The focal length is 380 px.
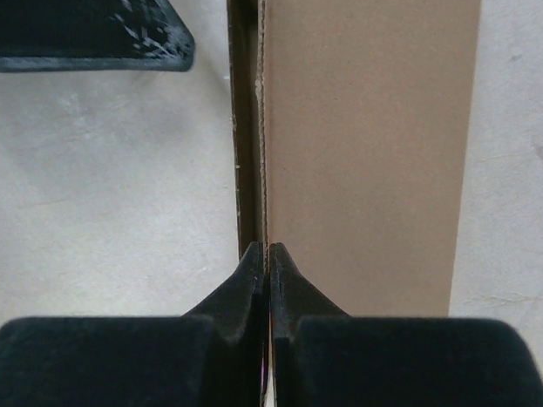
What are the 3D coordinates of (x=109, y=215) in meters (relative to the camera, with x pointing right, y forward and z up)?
(-0.096, 0.224, -0.007)

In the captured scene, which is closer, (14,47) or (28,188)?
(14,47)

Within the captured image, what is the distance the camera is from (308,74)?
7.89 inches

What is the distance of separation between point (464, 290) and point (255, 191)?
0.481 ft

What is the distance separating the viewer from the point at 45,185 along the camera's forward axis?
0.22 m

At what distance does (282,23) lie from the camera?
19.6cm

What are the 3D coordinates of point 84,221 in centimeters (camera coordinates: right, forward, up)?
(-11.2, 22.4, -1.1)

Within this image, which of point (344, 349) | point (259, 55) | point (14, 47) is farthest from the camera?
point (259, 55)

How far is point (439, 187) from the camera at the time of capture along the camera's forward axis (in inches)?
8.71

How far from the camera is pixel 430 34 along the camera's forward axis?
0.662 feet

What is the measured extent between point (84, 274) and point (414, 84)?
0.22 meters

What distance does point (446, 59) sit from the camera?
0.20 meters

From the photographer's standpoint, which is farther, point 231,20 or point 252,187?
point 252,187

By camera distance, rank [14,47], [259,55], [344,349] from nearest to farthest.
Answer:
[344,349], [14,47], [259,55]

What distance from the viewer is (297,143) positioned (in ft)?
0.68

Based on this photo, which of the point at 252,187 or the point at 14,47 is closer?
the point at 14,47

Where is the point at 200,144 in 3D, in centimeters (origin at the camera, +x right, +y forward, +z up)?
(-4.0, 21.5, 3.3)

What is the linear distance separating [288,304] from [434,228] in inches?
6.71

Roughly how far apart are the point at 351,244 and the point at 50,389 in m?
0.20

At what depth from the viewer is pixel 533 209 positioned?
227 mm

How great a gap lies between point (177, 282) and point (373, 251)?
121 millimetres

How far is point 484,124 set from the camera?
8.47 inches

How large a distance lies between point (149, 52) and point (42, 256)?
6.36 inches
